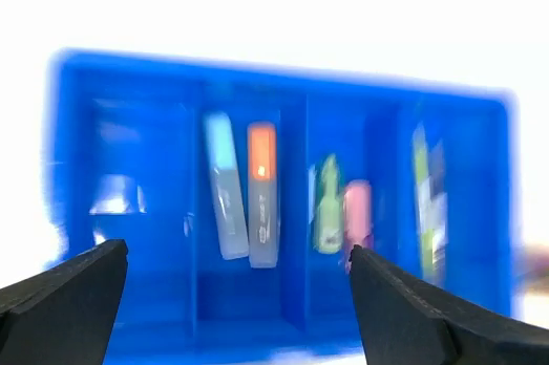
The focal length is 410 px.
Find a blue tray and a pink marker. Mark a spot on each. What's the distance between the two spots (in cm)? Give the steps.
Blue tray: at (129, 176), depth: about 32.6 cm
Pink marker: at (358, 192), depth: about 36.0 cm
Offset across the image: about 19.0 cm
Depth offset = 36.0 - 32.6 = 3.4 cm
Total distance = sqrt(offset across the image^2 + depth offset^2) = sqrt(19.0^2 + 3.4^2) = 19.3 cm
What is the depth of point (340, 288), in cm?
37.0
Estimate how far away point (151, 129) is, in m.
0.330
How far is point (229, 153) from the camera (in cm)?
33.1
